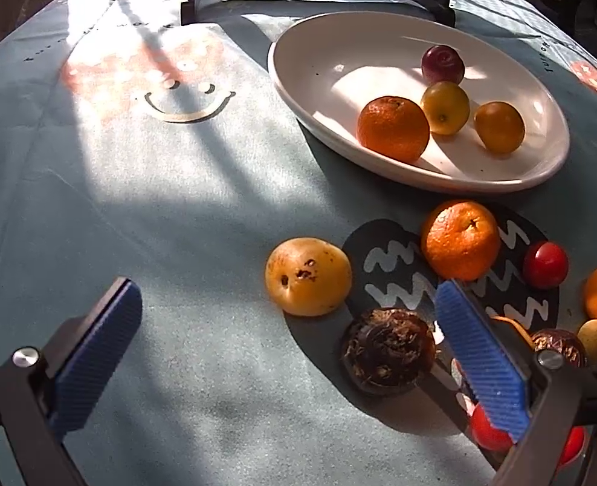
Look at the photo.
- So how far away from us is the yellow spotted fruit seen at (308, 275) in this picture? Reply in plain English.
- About 6.2 inches from the camera.
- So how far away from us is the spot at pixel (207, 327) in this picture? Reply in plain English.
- About 6.7 inches from the camera.
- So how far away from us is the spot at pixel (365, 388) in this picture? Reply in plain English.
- About 6.0 inches from the camera.
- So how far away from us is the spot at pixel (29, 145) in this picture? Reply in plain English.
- About 8.5 inches from the camera.
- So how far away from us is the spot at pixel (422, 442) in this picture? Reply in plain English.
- About 5.7 inches from the camera.
